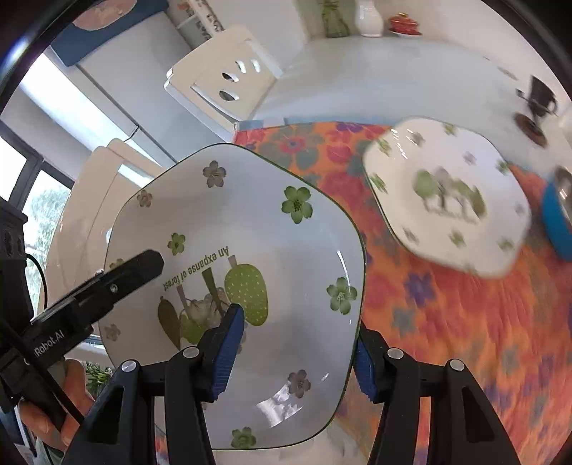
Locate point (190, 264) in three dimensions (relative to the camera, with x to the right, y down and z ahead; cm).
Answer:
(-6.6, 0.7, 14.0)

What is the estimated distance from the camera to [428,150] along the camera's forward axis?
19.7cm

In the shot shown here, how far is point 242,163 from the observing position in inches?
4.58

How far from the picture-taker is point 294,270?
4.58 inches

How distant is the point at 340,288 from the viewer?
10.0cm

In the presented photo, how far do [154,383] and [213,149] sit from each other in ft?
0.412

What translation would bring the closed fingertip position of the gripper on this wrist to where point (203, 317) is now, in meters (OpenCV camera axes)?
(-0.059, 0.007, 0.009)

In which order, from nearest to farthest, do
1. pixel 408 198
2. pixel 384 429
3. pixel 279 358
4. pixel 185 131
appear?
pixel 384 429
pixel 279 358
pixel 408 198
pixel 185 131

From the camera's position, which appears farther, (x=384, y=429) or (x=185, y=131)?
(x=185, y=131)

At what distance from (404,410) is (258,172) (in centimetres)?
12.5

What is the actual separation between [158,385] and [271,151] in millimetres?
291

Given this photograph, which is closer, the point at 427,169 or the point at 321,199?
the point at 321,199

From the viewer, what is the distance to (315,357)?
10.7cm

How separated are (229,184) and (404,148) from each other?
0.647 ft

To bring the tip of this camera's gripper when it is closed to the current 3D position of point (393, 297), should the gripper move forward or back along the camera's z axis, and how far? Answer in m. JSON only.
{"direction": "forward", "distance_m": 0.047}

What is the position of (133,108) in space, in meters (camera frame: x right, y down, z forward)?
(-0.568, -0.532, 0.523)

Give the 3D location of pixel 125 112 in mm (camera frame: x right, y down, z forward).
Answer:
(-582, -506, 501)

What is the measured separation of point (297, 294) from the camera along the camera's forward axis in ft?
0.378

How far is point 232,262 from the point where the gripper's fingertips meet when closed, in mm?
47

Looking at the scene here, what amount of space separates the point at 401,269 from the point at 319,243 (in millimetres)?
117

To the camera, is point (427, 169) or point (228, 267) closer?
point (228, 267)

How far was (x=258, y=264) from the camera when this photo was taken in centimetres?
12.8

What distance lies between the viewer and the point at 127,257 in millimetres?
135

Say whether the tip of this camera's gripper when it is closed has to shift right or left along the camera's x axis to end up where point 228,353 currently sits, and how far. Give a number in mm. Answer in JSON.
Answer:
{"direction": "left", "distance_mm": 27}

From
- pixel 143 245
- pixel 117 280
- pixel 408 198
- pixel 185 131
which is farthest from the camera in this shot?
pixel 185 131

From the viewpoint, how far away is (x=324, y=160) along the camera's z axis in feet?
0.813

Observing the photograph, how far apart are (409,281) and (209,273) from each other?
16.5 cm
